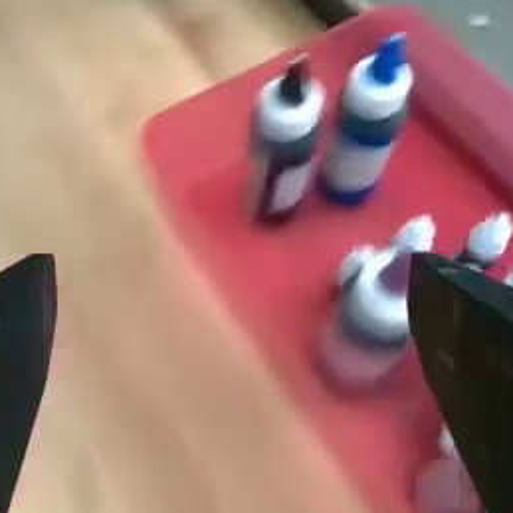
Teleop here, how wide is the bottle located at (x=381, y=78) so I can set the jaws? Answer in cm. That'd be about 2.8 cm.
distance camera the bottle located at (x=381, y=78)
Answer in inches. Close to 11.6 in.
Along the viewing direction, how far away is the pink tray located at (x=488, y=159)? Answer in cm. I'd estimate 36.9 cm.
